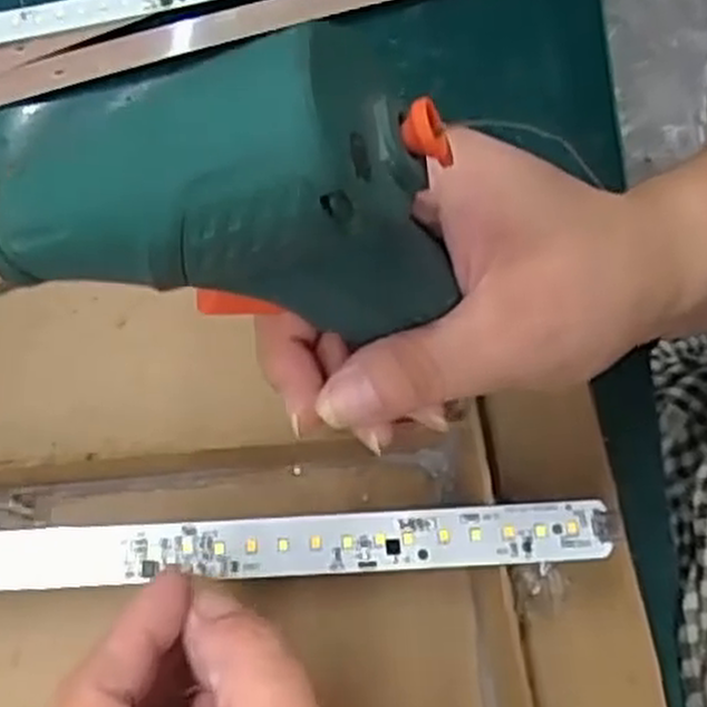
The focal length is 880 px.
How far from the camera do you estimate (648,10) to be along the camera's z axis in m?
0.792

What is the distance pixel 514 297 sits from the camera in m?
0.226

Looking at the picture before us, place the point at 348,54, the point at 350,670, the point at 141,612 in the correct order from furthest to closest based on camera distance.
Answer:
the point at 348,54 → the point at 350,670 → the point at 141,612

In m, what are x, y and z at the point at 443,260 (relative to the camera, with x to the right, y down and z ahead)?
(0.023, -0.025, 0.231)

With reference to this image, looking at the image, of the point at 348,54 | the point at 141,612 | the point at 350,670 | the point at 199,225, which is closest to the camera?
the point at 199,225

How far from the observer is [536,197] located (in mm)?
231

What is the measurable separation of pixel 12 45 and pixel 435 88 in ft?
0.635

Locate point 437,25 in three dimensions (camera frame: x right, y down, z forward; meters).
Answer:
(0.040, -0.156, 0.404)

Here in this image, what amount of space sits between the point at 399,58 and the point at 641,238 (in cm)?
19.1

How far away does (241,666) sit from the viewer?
209mm

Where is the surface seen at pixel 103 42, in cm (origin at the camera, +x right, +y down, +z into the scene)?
(-11.4, -14.1, 37.8)

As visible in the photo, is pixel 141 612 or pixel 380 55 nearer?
pixel 141 612

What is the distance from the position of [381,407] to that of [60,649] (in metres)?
0.149

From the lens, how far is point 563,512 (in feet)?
0.956

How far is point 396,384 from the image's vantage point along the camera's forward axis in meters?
0.232

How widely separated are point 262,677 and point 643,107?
67.8cm

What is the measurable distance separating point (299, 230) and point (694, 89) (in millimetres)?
698

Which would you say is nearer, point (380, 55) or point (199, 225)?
point (199, 225)

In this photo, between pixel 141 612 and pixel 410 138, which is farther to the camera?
pixel 141 612

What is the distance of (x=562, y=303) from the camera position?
0.751 ft

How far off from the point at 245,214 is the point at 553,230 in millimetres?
99

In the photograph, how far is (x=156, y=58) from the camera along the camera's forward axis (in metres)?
0.377

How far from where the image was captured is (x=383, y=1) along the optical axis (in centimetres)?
40.0
